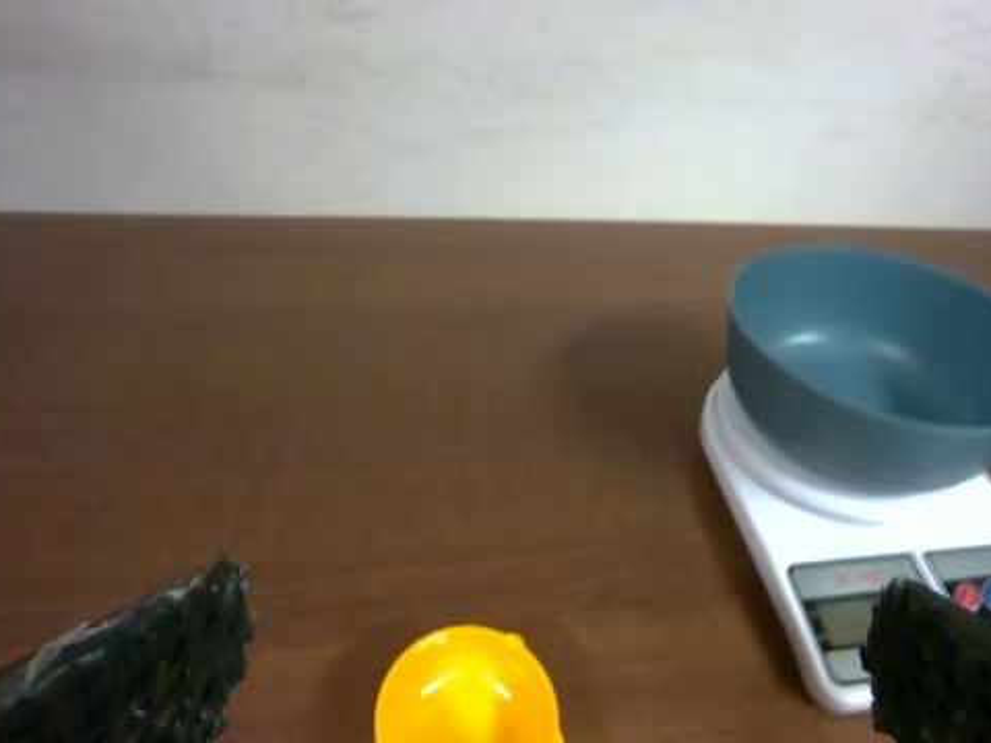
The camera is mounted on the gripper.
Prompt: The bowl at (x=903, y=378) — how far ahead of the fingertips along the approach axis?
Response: 29.5 cm.

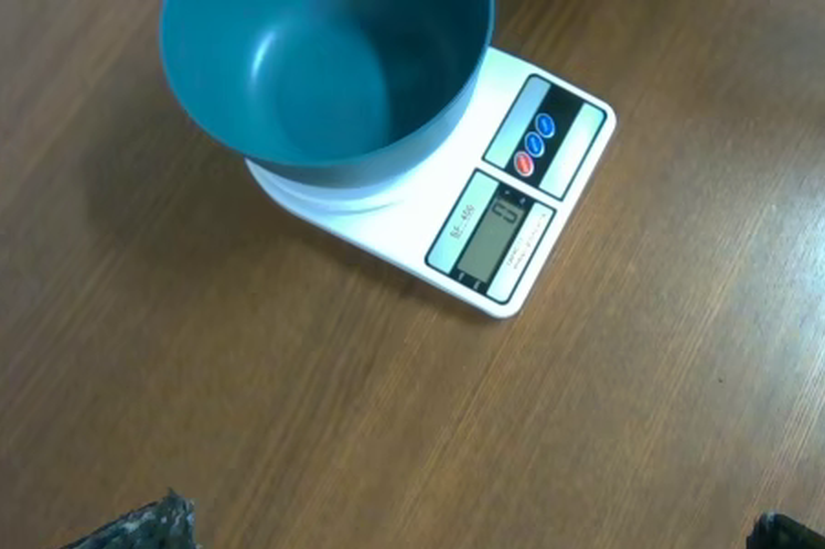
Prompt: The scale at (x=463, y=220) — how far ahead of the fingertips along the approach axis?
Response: 27.6 cm.

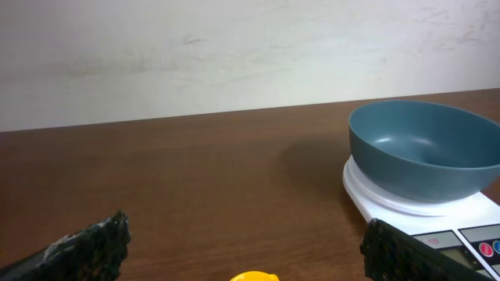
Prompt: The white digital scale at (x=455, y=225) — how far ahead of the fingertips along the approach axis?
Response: 13.4 cm.

